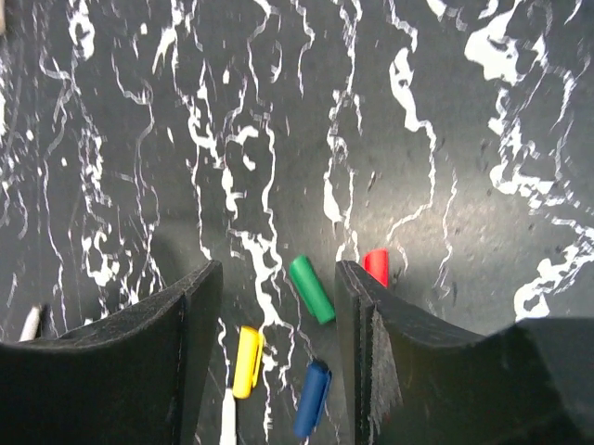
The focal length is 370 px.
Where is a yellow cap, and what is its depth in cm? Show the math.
Position in the image: (251, 347)
Endpoints: (243, 398), (253, 329)
Size in the image = √((253 - 243)² + (398 - 329)²) = 70 px
True size ≈ 4.3 cm
Depth = focal length × true size / size in the image = 370 × 4.3 / 70 = 22.7 cm
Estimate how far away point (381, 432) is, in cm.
8.3
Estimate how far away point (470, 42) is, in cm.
21.7
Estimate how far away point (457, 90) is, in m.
0.217
